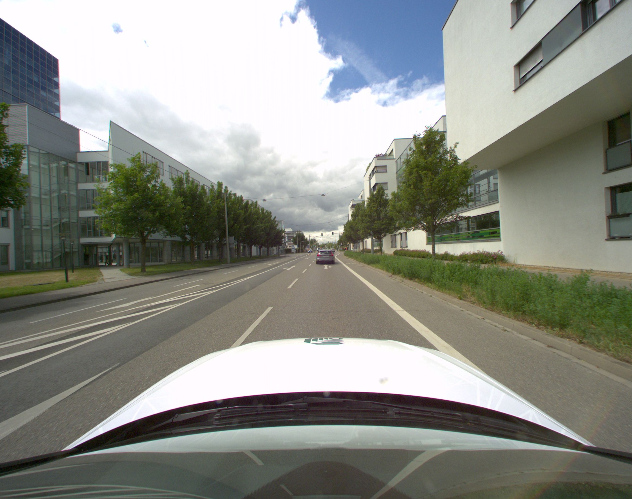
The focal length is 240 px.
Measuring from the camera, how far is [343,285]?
367 inches

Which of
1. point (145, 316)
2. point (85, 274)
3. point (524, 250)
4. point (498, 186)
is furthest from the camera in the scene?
point (85, 274)

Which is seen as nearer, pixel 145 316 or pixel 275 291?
pixel 145 316

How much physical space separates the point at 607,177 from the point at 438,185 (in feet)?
24.0

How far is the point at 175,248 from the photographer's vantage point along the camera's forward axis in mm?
35550

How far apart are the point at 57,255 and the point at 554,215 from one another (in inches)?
1892

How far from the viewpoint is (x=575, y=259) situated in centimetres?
1167

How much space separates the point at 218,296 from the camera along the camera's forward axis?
8.11 metres

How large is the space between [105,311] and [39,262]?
34.9 metres

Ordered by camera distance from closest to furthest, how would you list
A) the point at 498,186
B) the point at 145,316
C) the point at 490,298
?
the point at 490,298, the point at 145,316, the point at 498,186

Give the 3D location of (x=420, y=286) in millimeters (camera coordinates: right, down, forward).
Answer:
(3640, 1373, 8623)

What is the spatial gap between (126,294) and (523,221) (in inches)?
856

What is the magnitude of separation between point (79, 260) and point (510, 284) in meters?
45.0

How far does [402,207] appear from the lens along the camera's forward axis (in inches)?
449

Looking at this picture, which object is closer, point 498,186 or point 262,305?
point 262,305

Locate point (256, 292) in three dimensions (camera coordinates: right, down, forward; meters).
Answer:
(-2.28, 1.57, 8.48)

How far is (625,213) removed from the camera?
958cm

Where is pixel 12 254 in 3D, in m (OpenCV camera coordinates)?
(-34.11, 0.70, 26.21)

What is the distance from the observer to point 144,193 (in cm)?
1905

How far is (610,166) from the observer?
10.1 m

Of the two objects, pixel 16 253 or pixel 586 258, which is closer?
pixel 586 258

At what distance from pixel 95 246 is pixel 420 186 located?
153 ft

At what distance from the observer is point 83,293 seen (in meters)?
11.1
